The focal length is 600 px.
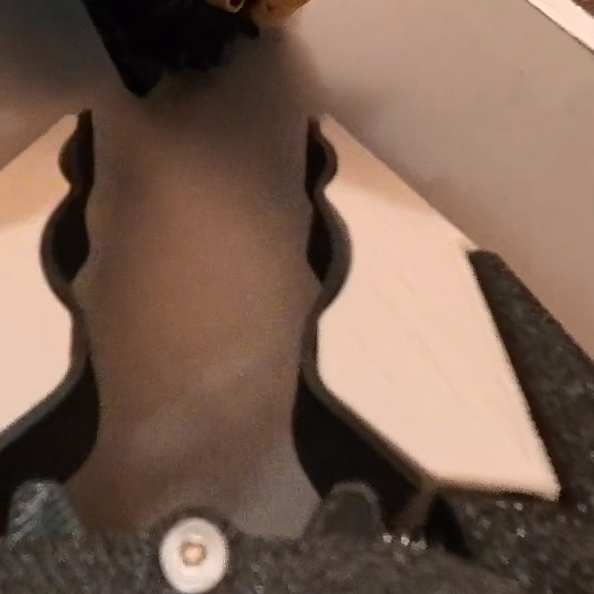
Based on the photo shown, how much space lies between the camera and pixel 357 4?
7.00 inches

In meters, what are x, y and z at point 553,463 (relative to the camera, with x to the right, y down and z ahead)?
(0.026, 0.016, 0.073)

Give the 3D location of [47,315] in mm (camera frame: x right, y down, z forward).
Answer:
(-34, 2, 79)

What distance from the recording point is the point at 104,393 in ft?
0.507

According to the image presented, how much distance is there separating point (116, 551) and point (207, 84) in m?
0.142

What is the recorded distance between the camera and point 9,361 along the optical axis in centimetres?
7.2

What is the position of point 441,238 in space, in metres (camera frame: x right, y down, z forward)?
(0.022, -0.010, 0.099)

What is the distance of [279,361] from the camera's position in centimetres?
16.0

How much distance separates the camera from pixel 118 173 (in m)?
0.162

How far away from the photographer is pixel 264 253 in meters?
0.164

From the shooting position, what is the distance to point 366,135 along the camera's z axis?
6.76 inches

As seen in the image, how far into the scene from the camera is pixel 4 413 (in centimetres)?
6.8

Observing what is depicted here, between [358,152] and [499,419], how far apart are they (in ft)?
0.195

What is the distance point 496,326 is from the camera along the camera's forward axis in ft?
0.284
